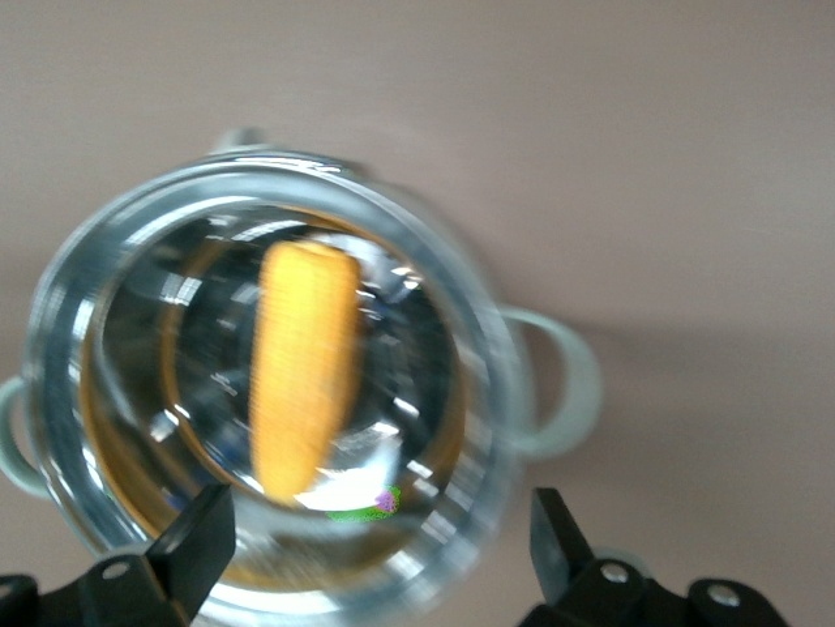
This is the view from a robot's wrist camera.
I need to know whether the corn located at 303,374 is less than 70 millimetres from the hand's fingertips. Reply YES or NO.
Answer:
NO.
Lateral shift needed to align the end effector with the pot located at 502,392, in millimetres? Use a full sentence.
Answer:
Measured sideways from the fingers, the position of the pot located at 502,392 is 48 millimetres right.
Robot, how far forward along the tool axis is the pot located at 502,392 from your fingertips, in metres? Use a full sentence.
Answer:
The remaining forward travel before the fingers are even with the pot located at 502,392 is 0.06 metres.
